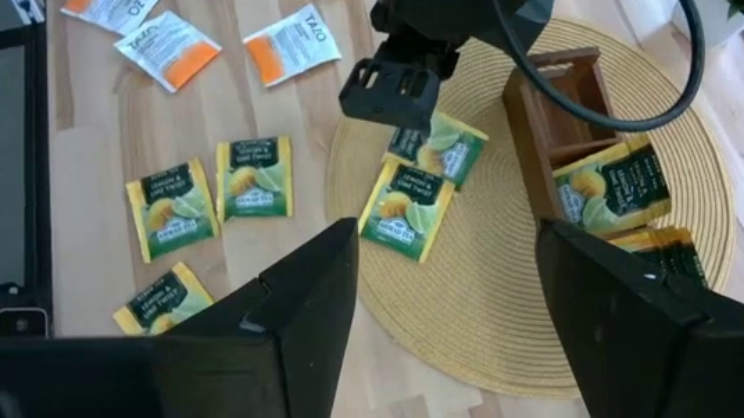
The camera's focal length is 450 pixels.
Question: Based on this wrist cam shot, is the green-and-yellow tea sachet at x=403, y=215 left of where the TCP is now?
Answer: Yes.

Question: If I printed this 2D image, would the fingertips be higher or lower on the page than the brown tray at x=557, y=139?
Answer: Lower.

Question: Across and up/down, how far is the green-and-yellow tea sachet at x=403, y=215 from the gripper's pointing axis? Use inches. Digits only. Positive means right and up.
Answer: (-0.8, -5.0)

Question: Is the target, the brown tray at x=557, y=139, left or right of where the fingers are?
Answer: right

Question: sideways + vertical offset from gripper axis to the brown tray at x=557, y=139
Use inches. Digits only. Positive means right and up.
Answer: (4.7, -2.7)

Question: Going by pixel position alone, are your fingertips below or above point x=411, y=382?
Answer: Above.

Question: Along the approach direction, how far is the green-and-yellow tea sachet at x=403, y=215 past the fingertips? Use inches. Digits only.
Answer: 10.1

